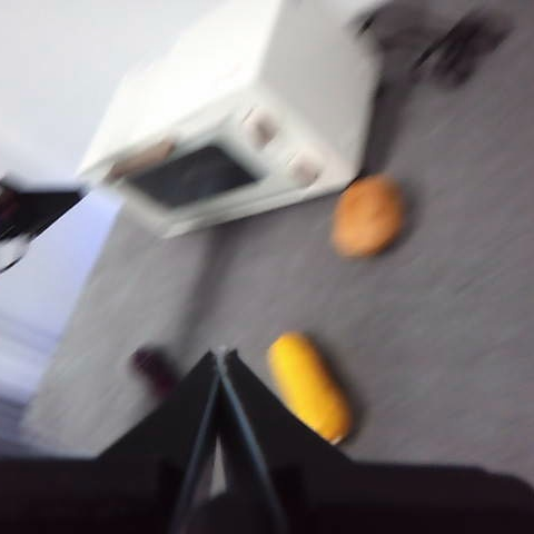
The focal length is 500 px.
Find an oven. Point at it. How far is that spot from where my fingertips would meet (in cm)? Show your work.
Where the fingertips would meet: at (224, 361), depth ≈ 13.4 cm
Oven: at (238, 124), depth ≈ 54.0 cm
Ahead = object depth - fingertip depth = 54.0 - 13.4 = 40.6 cm
Right of the fingertips ≈ 1.5 cm
Down from the fingertips ≈ -17.8 cm
Total distance = √(ahead² + right² + down²) = √(40.6² + 1.5² + (-17.8)²) = 44.4 cm
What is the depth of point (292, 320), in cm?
57.9
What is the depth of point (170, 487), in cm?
6.5
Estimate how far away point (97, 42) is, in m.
1.033
